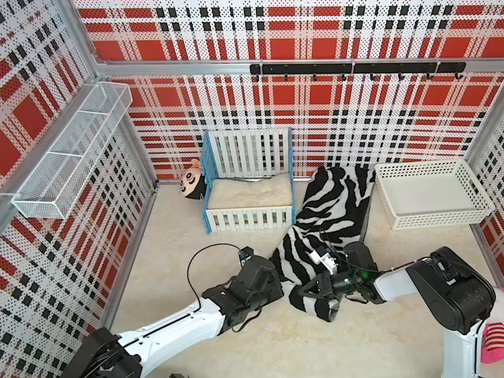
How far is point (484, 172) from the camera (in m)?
1.132
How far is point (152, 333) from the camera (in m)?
0.486
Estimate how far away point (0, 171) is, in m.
0.635
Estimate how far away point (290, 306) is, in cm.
90.7
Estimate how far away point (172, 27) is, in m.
0.848
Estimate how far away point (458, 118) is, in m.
1.074
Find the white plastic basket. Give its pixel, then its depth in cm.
(458, 200), 118.2 cm
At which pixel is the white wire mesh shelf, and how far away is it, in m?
(79, 156), 0.710 m
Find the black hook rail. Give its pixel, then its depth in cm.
(431, 68), 90.6 cm
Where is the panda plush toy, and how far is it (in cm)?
(192, 184), 111.3 cm
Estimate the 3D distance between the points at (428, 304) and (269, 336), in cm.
46.2
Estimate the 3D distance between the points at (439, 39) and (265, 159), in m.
0.653
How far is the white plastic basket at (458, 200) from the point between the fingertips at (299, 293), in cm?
70.1
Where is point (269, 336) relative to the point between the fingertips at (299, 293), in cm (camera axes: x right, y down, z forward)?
-8.3, 10.8, -3.1
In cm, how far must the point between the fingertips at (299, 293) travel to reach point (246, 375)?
24.4
